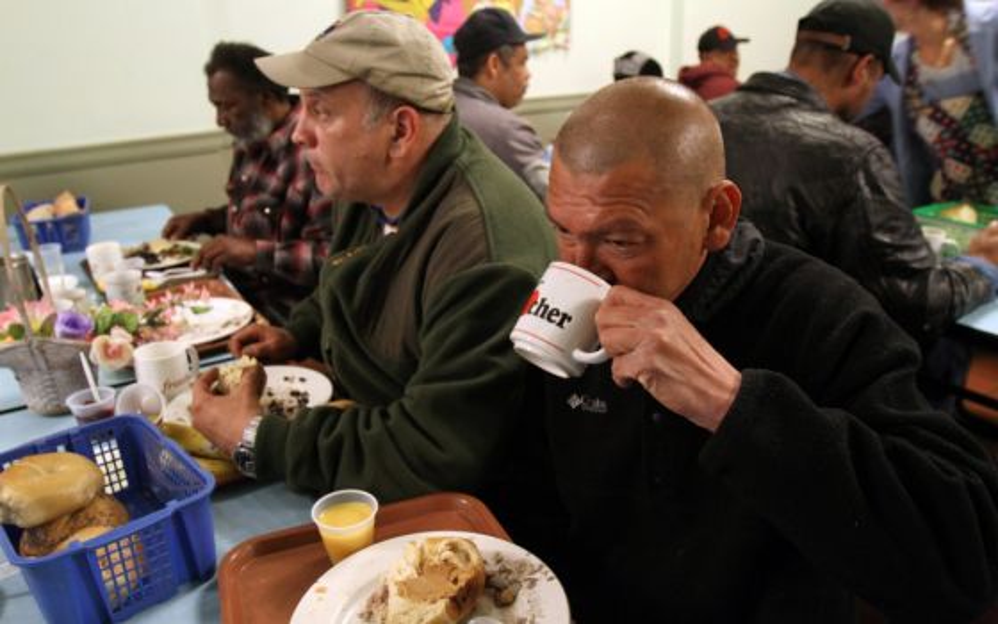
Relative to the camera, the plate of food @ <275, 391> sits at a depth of 152 cm.
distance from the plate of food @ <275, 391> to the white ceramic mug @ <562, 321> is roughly 62 cm
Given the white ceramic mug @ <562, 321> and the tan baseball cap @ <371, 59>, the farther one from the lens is the tan baseball cap.
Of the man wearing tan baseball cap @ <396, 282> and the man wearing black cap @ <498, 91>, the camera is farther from the man wearing black cap.
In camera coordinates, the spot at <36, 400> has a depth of 150 cm.
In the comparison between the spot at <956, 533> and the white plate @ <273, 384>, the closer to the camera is the spot at <956, 533>.
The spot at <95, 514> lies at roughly 116 cm from the camera.
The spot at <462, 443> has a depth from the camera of 126 cm.
